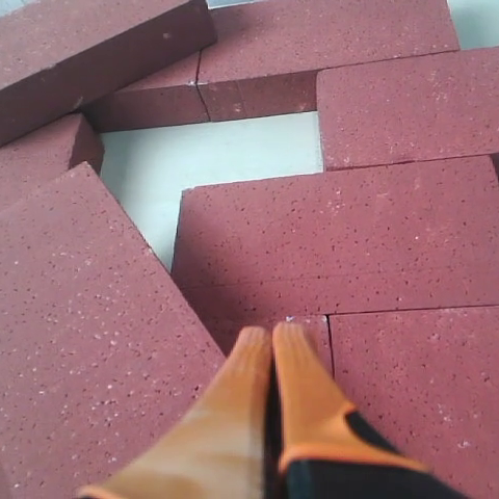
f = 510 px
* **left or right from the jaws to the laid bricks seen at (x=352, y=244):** Right
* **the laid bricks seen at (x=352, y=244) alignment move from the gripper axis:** Right 6 centimeters, down 6 centimeters
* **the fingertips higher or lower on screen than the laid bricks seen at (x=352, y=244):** Lower
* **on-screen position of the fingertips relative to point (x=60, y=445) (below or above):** Above
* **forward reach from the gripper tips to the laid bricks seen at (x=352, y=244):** 23 centimeters
